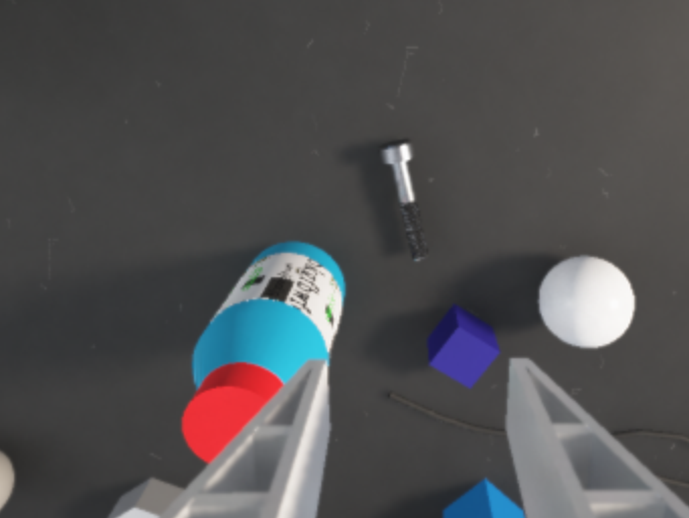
In this image, which is closer: the ball at pixel (586, 302) or the bottle at pixel (261, 340)?
Answer: That would be the bottle.
Estimate the distance that separates the bolt at pixel (405, 191) and the block at pixel (461, 347).
Answer: 7.5 cm
Is the bolt at pixel (405, 191) nearer the camera than the nut at pixel (136, 508) is?
Answer: Yes.
Is the point at (358, 199) nearer than 13 cm to the camera or not?
Answer: No.
